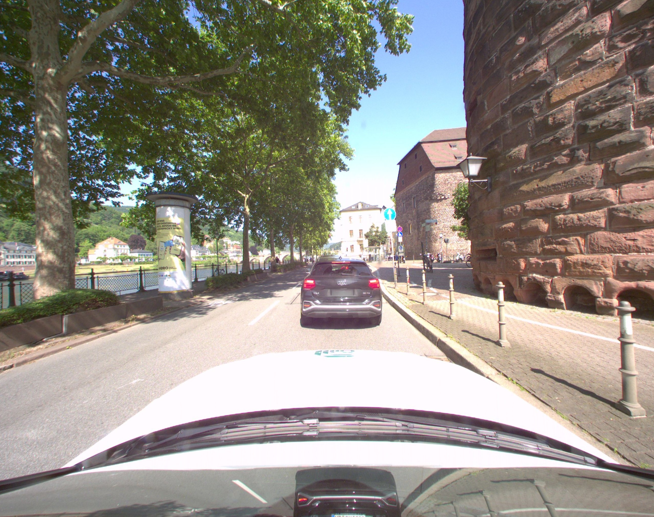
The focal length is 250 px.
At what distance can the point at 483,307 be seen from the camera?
5.55 m

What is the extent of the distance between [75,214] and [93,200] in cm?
699

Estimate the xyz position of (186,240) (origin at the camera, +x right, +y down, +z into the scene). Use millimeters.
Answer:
(-5904, -735, 10454)

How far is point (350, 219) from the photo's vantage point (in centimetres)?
6918

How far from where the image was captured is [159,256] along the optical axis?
1011 centimetres

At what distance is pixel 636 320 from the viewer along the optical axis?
4.10 metres

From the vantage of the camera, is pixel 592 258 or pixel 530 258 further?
pixel 530 258

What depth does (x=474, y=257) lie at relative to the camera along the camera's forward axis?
7630mm

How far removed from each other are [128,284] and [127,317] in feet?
21.1

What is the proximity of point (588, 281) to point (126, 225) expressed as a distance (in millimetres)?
24169

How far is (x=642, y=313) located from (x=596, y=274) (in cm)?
92

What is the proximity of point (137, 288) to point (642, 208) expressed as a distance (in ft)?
57.0

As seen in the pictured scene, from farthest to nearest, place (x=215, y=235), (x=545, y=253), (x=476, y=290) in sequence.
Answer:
1. (x=215, y=235)
2. (x=476, y=290)
3. (x=545, y=253)

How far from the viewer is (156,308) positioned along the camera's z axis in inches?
322

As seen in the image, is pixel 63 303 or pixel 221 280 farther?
pixel 221 280

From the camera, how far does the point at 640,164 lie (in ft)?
13.2

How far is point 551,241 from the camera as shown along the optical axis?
5.06 m

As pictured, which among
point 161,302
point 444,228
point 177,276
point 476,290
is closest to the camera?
point 476,290

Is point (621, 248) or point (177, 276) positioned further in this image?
point (177, 276)

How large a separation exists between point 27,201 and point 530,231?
18.5m

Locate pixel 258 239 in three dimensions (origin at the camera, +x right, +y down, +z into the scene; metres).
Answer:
(-11.07, -3.01, 39.73)

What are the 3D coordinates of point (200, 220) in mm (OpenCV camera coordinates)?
(-10596, -3113, 20796)

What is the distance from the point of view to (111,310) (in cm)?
653
